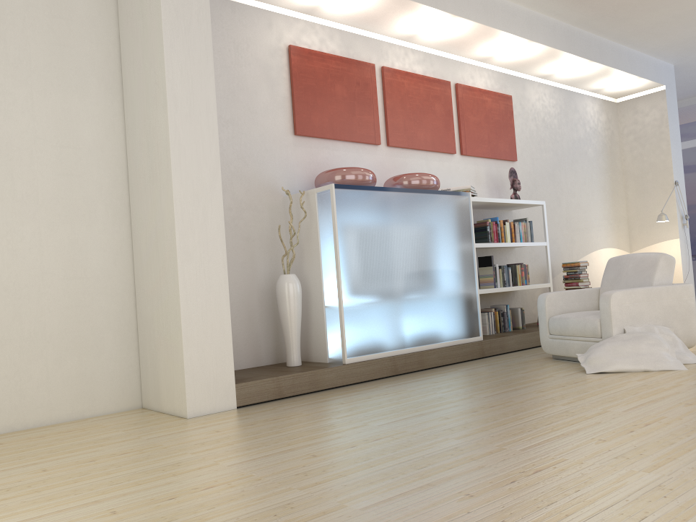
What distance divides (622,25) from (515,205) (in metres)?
2.60

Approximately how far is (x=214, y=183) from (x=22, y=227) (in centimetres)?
126

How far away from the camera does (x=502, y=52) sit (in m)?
7.13

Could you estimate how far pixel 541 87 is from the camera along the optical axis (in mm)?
8174

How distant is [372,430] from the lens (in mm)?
3301

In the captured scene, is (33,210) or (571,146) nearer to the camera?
(33,210)

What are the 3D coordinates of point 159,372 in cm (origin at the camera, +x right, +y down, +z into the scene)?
(-127, 75, 432)

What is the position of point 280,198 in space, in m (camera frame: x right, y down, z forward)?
(-0.57, -0.53, 5.46)

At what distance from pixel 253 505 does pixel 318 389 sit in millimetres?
2419

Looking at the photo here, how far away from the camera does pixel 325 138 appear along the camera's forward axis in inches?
228

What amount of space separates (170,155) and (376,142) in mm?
2560

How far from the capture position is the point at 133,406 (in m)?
4.54

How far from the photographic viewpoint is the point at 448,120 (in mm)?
6893

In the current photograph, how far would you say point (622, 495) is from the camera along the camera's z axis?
2.08 m

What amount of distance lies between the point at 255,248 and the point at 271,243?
0.16m

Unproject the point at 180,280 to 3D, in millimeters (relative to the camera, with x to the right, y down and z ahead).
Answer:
(-1058, 123, 4066)

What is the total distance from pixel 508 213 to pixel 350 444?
5050mm

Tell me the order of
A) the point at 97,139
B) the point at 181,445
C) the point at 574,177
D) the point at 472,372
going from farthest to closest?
the point at 574,177
the point at 472,372
the point at 97,139
the point at 181,445

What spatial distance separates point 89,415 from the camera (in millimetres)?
4343

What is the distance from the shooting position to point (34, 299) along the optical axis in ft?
13.7

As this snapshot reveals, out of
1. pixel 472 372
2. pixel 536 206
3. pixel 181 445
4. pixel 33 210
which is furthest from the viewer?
pixel 536 206

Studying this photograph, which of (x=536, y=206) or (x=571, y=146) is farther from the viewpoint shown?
(x=571, y=146)

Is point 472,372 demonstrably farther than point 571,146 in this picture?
No
